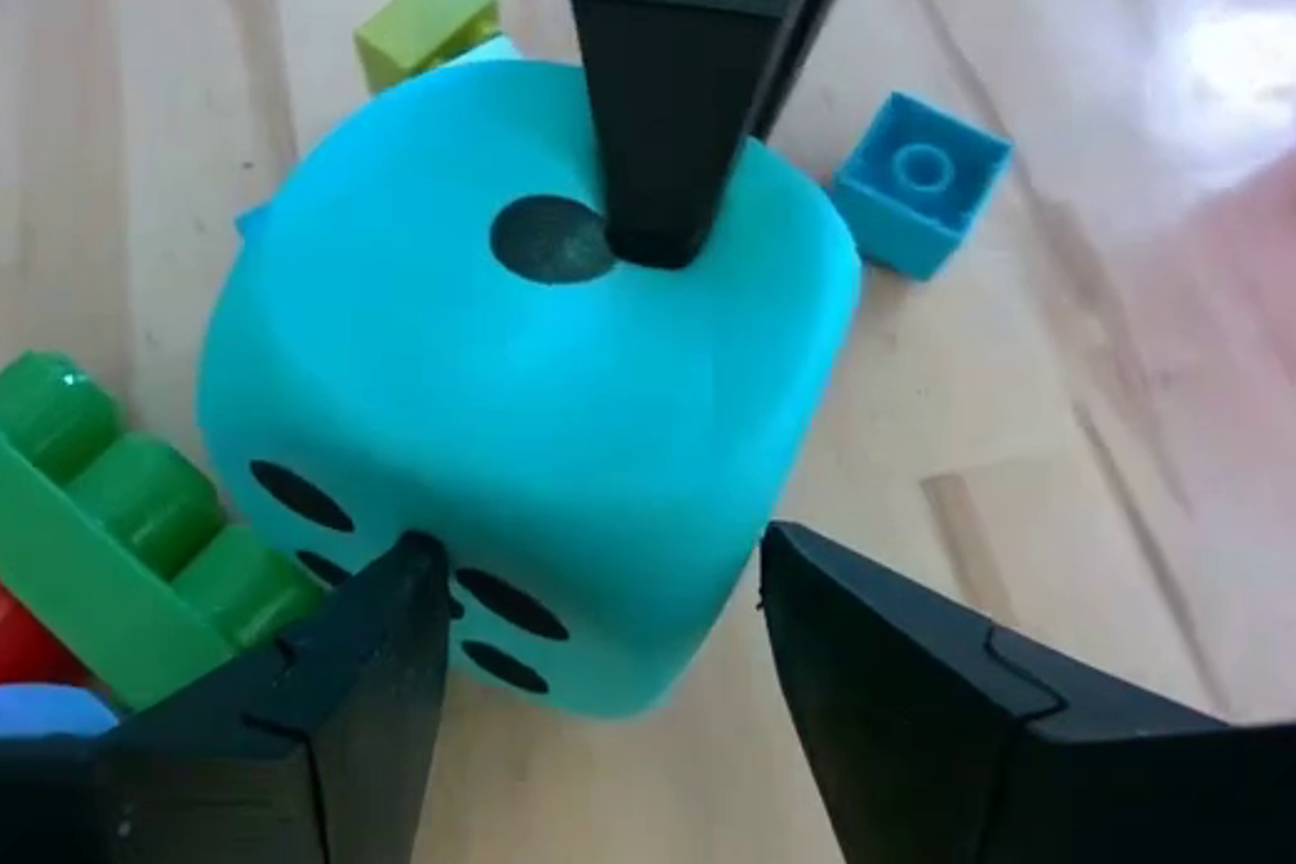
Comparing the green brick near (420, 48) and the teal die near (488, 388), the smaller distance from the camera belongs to the teal die.
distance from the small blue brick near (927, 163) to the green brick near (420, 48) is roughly 0.123 m
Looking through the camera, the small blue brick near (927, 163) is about 0.192 m away.
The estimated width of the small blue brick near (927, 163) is 0.032 m.
